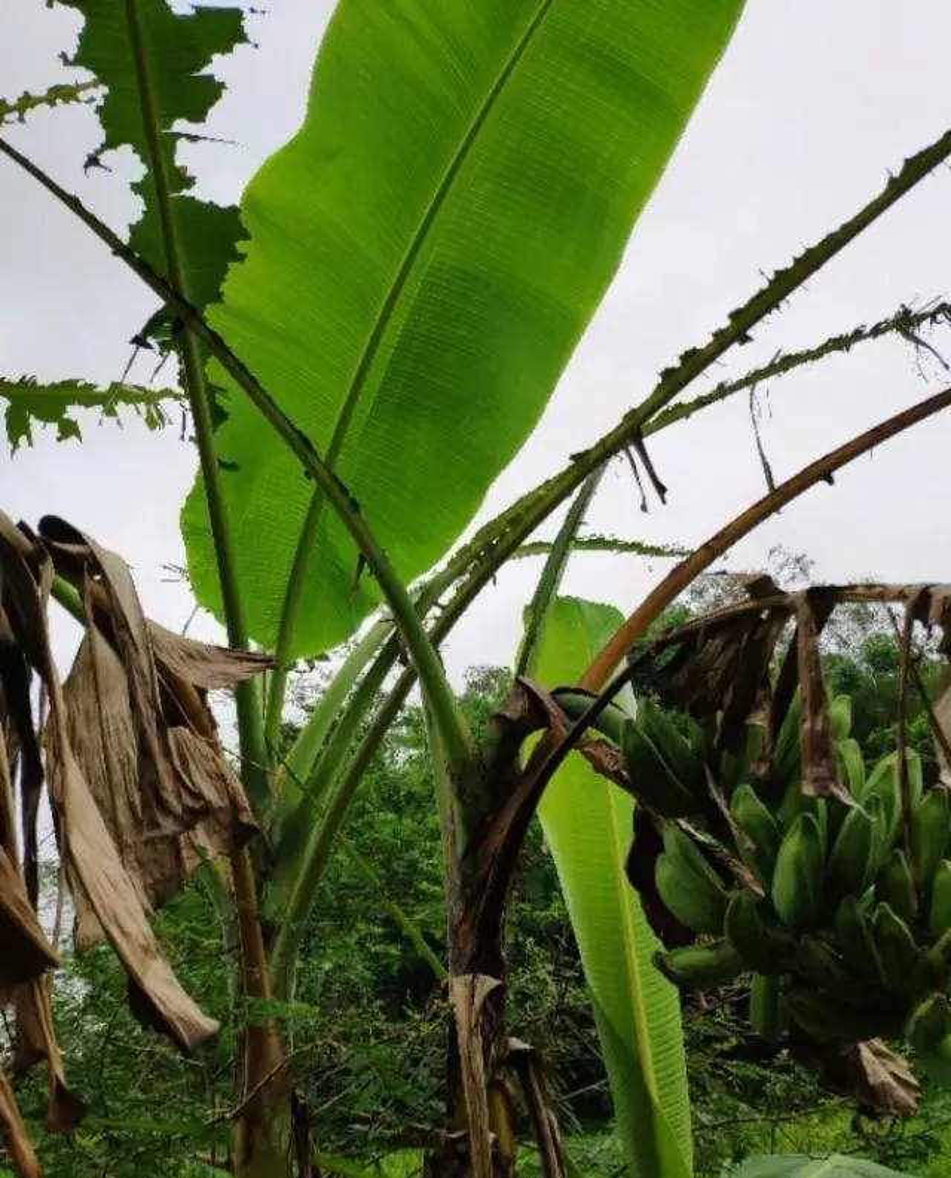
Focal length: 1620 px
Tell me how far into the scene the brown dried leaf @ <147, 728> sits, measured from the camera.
1.9 m
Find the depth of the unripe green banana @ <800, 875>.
1.8 m
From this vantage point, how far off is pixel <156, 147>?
2.5 m
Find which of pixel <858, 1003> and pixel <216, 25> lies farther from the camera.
pixel <216, 25>
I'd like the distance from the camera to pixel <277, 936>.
2.5 m
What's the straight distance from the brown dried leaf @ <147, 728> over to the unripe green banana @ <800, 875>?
0.8 m
